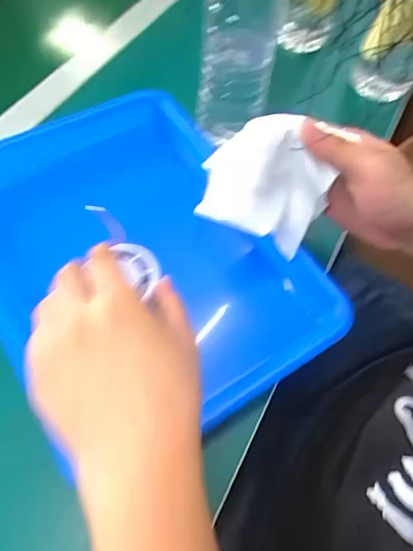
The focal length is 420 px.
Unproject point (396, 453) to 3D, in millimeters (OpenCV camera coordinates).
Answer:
(139, 130, 307)

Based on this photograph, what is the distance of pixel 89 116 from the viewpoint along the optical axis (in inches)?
16.96

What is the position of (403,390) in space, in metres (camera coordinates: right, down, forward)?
(0.157, 0.091, 0.335)

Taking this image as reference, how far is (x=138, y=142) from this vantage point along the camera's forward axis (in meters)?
0.472

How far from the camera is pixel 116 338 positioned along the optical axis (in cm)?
22.5

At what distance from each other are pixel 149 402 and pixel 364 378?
1.060ft

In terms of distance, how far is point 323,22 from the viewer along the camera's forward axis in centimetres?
51.7

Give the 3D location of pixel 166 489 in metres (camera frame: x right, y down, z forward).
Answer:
(-0.020, 0.106, 0.208)

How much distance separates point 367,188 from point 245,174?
92 millimetres

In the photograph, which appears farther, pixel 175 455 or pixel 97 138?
pixel 97 138

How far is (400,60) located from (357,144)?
0.239 metres

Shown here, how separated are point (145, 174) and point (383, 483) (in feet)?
1.305

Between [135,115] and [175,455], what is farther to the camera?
[135,115]

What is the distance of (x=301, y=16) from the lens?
479mm

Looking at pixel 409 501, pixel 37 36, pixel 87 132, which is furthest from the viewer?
pixel 37 36

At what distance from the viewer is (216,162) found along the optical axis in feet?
1.142

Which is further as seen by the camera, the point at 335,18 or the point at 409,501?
the point at 335,18

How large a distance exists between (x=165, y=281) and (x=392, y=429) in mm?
204

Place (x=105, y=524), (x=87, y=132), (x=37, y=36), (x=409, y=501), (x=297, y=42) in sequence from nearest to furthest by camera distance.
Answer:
(x=105, y=524)
(x=409, y=501)
(x=87, y=132)
(x=297, y=42)
(x=37, y=36)

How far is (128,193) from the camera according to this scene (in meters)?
0.526

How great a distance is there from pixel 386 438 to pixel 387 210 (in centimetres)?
17.0

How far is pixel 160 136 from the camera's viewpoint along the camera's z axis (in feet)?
1.533

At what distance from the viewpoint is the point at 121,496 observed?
20.6cm
